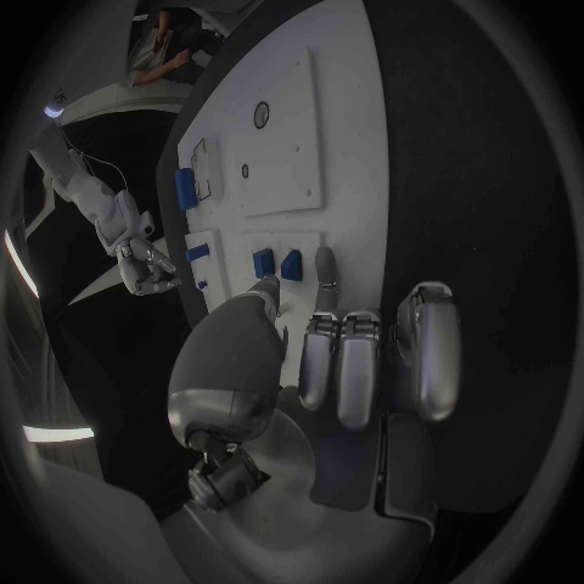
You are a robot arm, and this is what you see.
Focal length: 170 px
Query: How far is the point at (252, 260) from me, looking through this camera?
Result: 7.6 in
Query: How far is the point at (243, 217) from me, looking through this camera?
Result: 7.4 in
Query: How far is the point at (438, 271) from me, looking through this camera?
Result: 3.6 in
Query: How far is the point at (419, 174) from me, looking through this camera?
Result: 3.1 in
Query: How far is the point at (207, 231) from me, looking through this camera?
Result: 9.2 in
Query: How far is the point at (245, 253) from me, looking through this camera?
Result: 7.7 in
